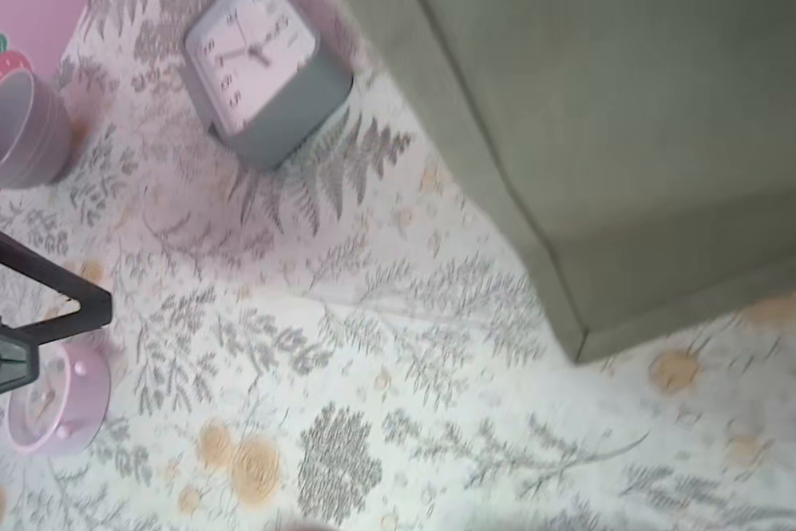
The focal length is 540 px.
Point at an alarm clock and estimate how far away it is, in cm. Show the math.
Pixel: (266, 81)
Endpoints: (198, 113), (311, 24)
Span in the image = √((311 − 198)² + (113 − 24)²) = 144 px
Actual span ≈ 10.3 cm
Distance from the camera = focal length × actual span / span in the image = 540 × 10.3 / 144 = 38.6 cm
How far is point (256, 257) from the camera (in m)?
0.394
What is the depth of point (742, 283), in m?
0.237
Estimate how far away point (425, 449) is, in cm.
29.0
